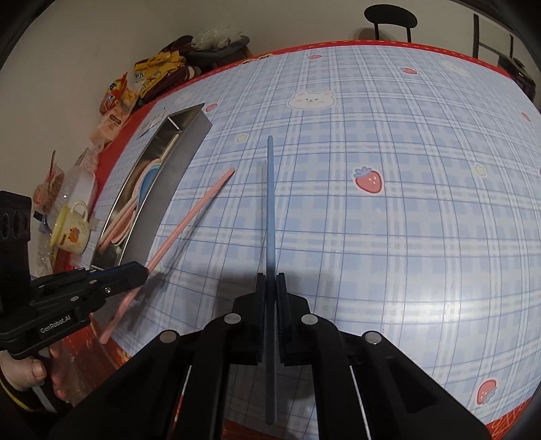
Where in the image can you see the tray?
(175, 169)

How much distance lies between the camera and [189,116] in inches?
11.22

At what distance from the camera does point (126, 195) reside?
260mm

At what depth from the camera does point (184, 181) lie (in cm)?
25.7

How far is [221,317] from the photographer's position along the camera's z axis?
80 mm

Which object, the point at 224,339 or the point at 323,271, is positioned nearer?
the point at 224,339

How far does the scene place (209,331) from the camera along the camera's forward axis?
7.1cm

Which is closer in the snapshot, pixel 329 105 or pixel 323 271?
pixel 323 271

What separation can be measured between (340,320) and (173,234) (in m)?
0.166

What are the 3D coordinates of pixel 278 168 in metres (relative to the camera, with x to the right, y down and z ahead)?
(0.009, -0.057, 0.207)

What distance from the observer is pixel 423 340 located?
0.100 metres

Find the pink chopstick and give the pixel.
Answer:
(189, 216)

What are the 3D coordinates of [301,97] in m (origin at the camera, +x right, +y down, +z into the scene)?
(0.045, -0.177, 0.247)

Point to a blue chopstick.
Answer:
[269,203]

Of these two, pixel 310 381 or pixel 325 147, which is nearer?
pixel 310 381

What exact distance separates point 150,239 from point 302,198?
187mm

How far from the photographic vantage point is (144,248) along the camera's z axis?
0.220 meters

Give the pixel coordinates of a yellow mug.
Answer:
[73,229]

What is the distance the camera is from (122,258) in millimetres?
188

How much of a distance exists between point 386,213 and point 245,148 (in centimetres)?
17.4

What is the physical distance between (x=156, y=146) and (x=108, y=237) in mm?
166
